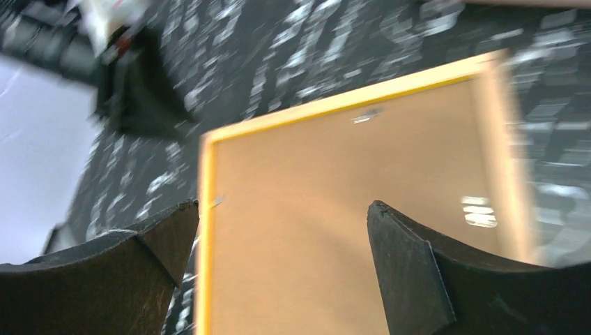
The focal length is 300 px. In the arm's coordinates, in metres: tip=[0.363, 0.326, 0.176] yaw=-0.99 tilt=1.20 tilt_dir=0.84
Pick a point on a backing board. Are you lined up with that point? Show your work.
Backing board: pixel (403, 142)
Spot straight below the gripper: (378, 223)
Offset right in the image ≈ 0.029 m
Offset up in the image ≈ 0.072 m
Image right, in the arm's axes = (cos(yaw), sin(yaw)) = (cos(-0.99), sin(-0.99)) = (0.549, -0.836)
Image up, in the arm's axes = (-sin(yaw), cos(yaw)) = (0.836, 0.549)
Move = offset right × image right + offset up × image up = 0.029 × (0.549, -0.836) + 0.072 × (0.836, 0.549) = (0.076, 0.015) m
New position = tip + move = (0.363, 0.326) + (0.076, 0.015) = (0.439, 0.341) m
Distance to move = √(0.076² + 0.015²) = 0.077 m
Lined up (within 0.02 m)? 0.077 ≥ 0.02, so no
